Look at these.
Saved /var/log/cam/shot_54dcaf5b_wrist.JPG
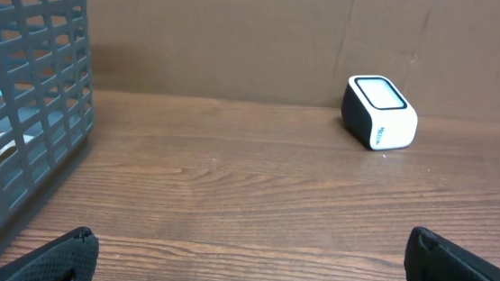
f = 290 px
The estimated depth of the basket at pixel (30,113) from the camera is 264 millimetres.
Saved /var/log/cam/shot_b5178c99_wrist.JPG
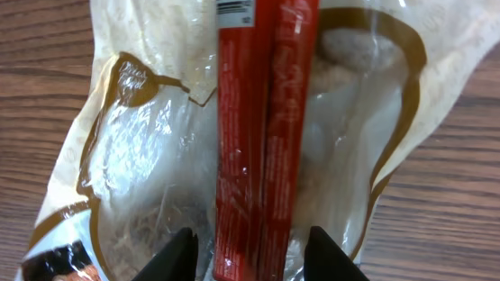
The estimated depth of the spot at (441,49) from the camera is 103 millimetres.
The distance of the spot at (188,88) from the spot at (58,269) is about 108 millimetres.
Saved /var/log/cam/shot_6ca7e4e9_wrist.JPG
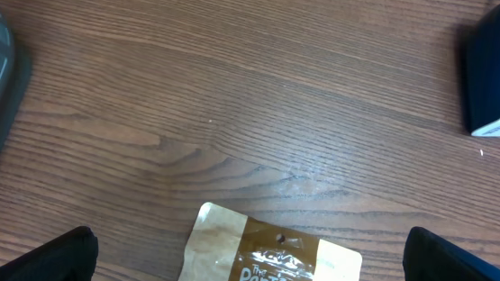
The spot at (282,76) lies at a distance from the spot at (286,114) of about 39 millimetres.
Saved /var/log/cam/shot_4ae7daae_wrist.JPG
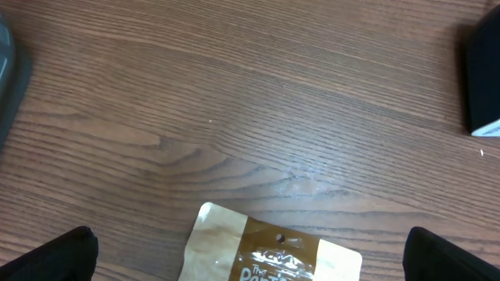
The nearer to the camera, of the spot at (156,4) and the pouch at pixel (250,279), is the pouch at pixel (250,279).
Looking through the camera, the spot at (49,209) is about 263 millimetres away.
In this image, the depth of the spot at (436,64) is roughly 305 millimetres.
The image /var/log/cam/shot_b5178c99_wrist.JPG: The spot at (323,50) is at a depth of 110 millimetres.
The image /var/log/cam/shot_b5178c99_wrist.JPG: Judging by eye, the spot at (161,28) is 117 millimetres from the camera.
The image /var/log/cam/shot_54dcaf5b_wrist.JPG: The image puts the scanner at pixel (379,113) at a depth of 466 millimetres.
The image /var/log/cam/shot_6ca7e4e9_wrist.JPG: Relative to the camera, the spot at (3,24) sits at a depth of 232 millimetres.
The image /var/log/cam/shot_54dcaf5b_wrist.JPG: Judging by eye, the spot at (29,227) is 296 millimetres from the camera.
